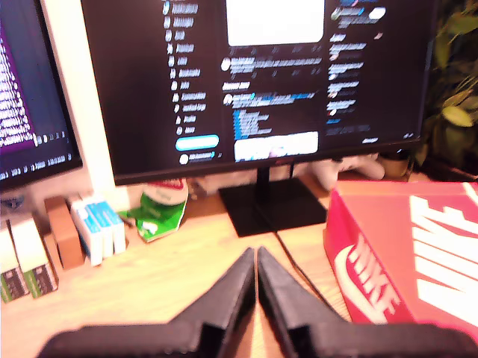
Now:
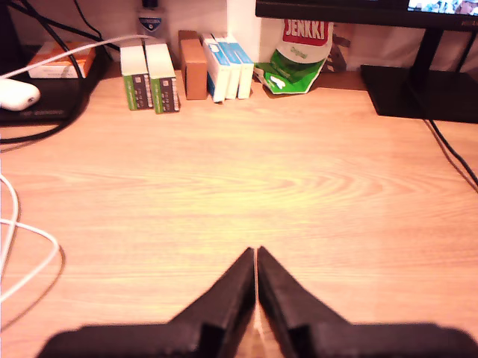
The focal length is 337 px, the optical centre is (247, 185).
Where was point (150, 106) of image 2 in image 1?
[26, 292]
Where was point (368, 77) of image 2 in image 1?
[226, 200]
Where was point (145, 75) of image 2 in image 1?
[16, 269]
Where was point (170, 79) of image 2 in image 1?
[43, 266]
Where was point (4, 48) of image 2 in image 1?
out of view
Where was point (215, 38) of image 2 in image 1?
[83, 198]
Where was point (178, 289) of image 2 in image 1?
out of view
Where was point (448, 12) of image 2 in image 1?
[263, 158]
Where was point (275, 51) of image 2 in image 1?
[143, 193]
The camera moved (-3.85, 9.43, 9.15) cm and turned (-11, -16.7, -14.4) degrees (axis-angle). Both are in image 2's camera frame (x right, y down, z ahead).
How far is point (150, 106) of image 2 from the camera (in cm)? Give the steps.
In image 1: (26, 292)
Lens distortion: small
With the camera's turn undone = (26, 292) rotated by (11, 16.7, 14.4) degrees = (141, 178)
Disparity in y = 178 - 106 = 72 px
Pixels from centre = 178 - 185 = -7 px
Depth = (focal length × move down - pixels from centre × move ahead) / disparity = (337 × 9.43 - (-7) × 9.15) / 72 = (3177.91 - (-64.05)) / 72 = 3241.96 / 72 = 45.0 cm
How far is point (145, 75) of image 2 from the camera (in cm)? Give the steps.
In image 1: (16, 269)
Lens distortion: small
With the camera's turn undone = (16, 269) rotated by (11, 16.7, 14.4) degrees = (137, 157)
Disparity in y = 157 - 75 = 82 px
Pixels from centre = 157 - 185 = -28 px
Depth = (focal length × move down - pixels from centre × move ahead) / disparity = (337 × 9.43 - (-28) × 9.15) / 82 = (3177.91 - (-256.2)) / 82 = 3434.11 / 82 = 41.9 cm
